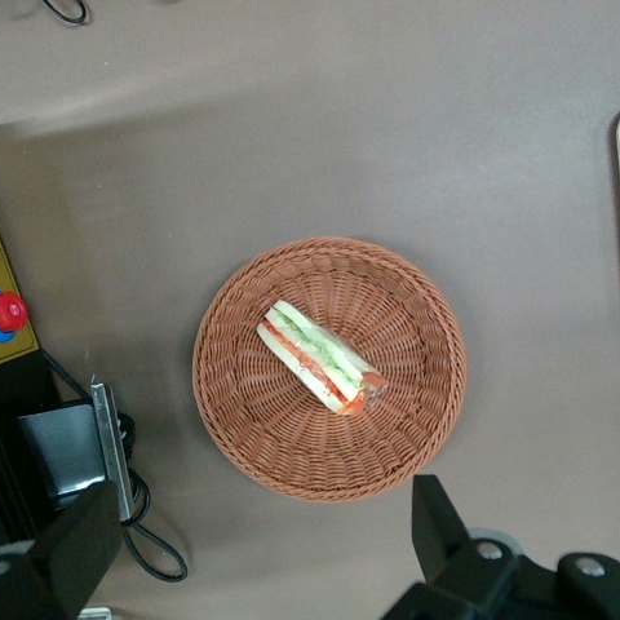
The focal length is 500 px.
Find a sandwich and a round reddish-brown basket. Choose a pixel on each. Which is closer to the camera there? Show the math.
Sandwich: at (319, 358), depth: about 49.3 cm
Round reddish-brown basket: at (242, 439), depth: about 56.5 cm
Compare the depths: 49.3 < 56.5
Closer to the camera: sandwich
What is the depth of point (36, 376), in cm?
55.7
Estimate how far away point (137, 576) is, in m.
0.637
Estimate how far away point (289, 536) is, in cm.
62.8
